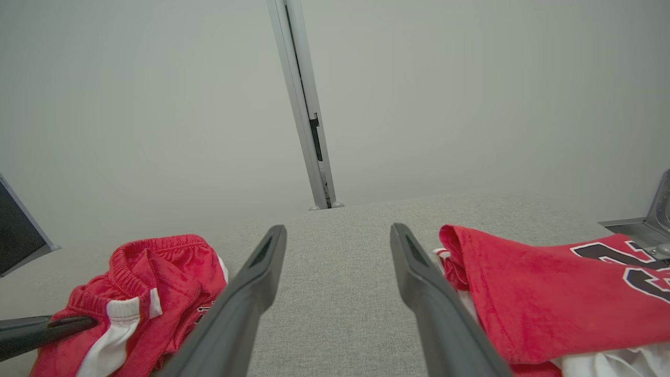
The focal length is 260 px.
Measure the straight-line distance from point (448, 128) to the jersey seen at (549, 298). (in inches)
Close to 22.3 inches.
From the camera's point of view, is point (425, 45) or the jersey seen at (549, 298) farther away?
Probably point (425, 45).
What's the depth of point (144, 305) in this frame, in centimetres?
It's 21.1 centimetres away.
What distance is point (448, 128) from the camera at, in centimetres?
Point (448, 128) sits about 66.5 centimetres away.
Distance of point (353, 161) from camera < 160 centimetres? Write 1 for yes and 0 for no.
1
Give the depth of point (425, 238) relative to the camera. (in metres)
Approximately 0.336 metres.
